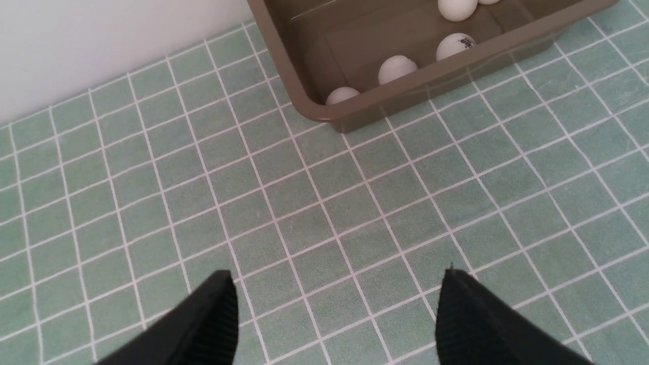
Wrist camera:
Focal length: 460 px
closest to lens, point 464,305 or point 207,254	point 464,305
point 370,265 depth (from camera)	41 centimeters
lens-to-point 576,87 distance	45 centimeters
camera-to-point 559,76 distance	46 centimeters
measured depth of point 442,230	42 centimeters
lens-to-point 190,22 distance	51 centimeters
